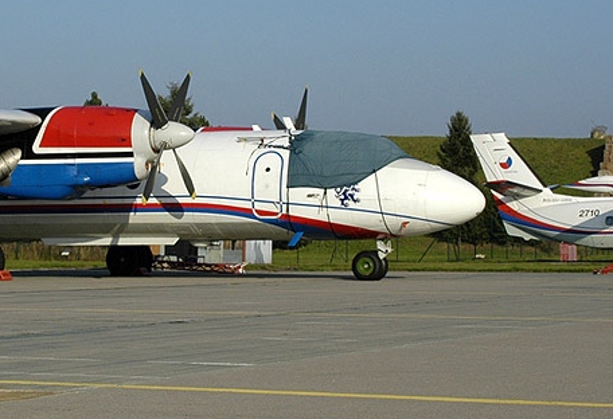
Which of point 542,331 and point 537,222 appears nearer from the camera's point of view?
point 542,331

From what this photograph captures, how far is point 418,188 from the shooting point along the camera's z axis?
107 feet

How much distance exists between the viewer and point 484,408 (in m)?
9.74

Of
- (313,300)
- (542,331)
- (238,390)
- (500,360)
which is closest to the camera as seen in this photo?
(238,390)

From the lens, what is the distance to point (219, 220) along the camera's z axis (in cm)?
3325

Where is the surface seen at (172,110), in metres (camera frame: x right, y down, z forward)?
(-3.31, -2.45, 32.24)

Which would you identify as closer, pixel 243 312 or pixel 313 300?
pixel 243 312

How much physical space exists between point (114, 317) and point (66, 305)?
3134 mm

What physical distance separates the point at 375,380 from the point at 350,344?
342 cm

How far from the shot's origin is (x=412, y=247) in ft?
255

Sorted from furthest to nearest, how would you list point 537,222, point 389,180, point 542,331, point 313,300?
point 537,222 → point 389,180 → point 313,300 → point 542,331

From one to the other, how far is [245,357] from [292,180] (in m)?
19.7

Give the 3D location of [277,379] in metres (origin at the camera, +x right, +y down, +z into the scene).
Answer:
(-0.25, 1.46, 11.32)

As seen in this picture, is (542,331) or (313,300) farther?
(313,300)

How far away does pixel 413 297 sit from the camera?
24.9 metres

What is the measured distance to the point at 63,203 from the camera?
33603 millimetres

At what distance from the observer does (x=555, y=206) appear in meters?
60.9

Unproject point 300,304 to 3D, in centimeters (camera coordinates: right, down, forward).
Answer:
(-11, 161, 2244)

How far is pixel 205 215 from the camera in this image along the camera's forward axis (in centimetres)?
3317

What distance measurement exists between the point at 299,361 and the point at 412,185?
20.1 metres

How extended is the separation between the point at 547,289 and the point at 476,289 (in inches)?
64.2

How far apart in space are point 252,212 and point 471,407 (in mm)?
23312

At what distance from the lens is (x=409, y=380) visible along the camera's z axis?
1139 centimetres
